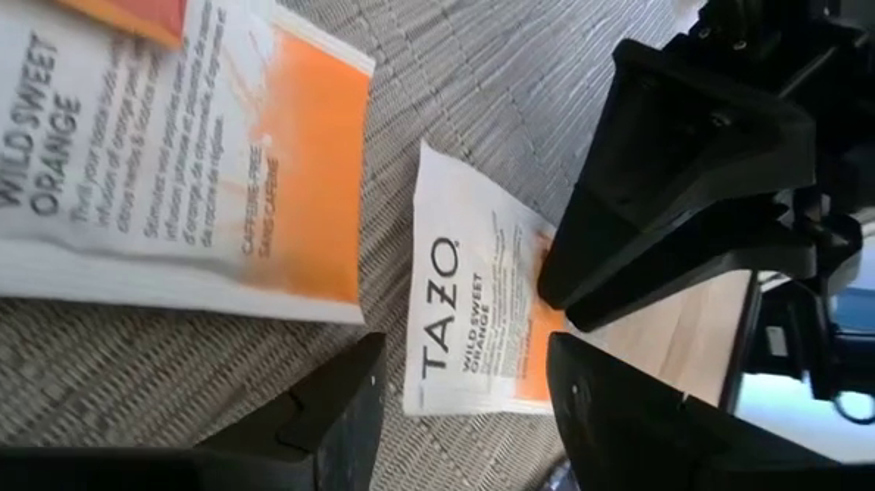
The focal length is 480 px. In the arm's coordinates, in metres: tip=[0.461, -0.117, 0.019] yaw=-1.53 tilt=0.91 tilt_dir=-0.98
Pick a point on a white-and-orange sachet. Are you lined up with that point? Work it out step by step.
White-and-orange sachet: pixel (471, 318)
Going straight down, the gripper lands at: (411, 349)
Error right in the picture ≈ 0.023 m
Error up in the picture ≈ 0.007 m
Picture right, in the arm's axes = (cos(yaw), sin(yaw)) = (cos(-1.53), sin(-1.53)) = (0.041, -0.999)
Picture up, in the arm's axes = (-sin(yaw), cos(yaw)) = (0.999, 0.041)
Move = error right × picture right + error up × picture up = 0.023 × (0.041, -0.999) + 0.007 × (0.999, 0.041) = (0.008, -0.023) m
Goal = tip + move = (0.461, -0.117) + (0.008, -0.023) = (0.469, -0.140) m
Length of the move = √(0.008² + (-0.023)²) = 0.024 m
Lined up (within 0.02 m)? 0.024 ≥ 0.02, so no
